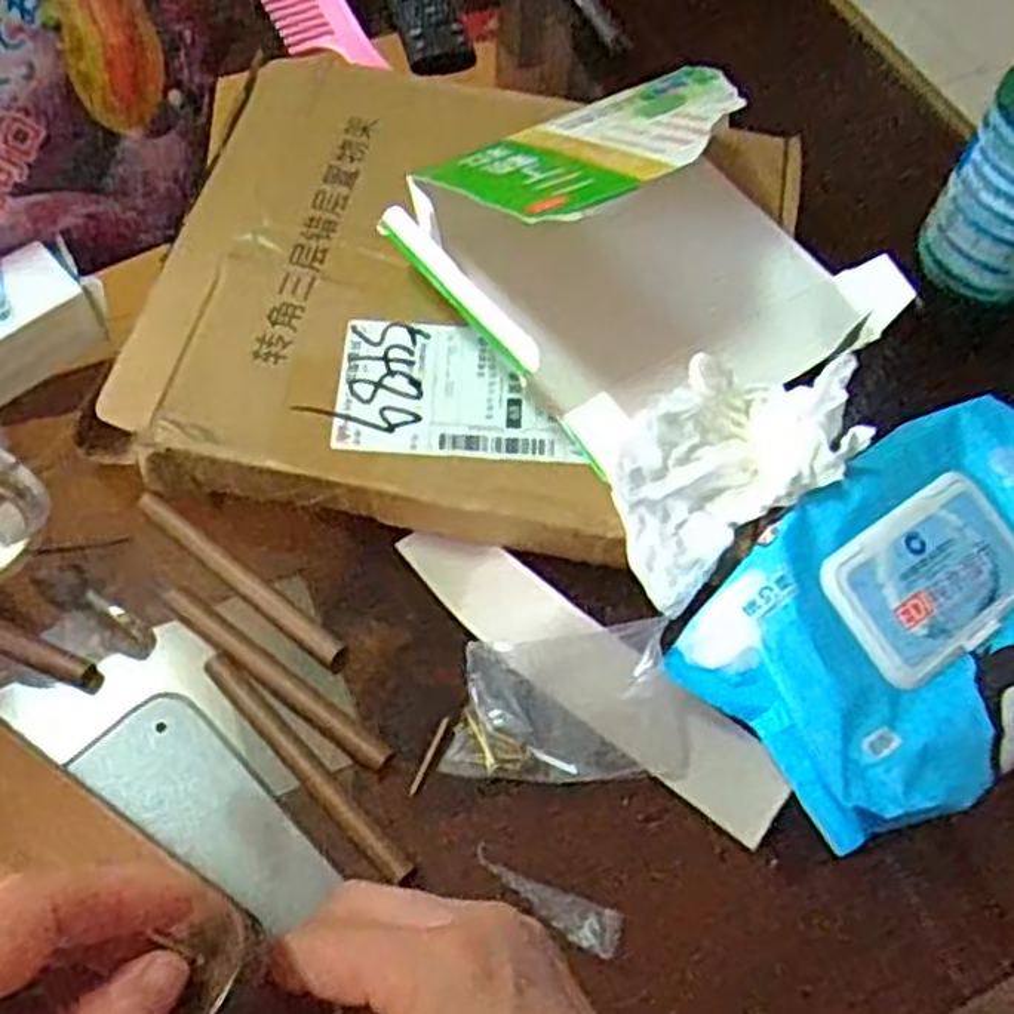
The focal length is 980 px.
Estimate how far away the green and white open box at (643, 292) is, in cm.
46.8
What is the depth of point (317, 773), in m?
0.409
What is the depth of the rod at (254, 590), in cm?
45.8
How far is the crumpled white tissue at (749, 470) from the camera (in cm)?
42.7
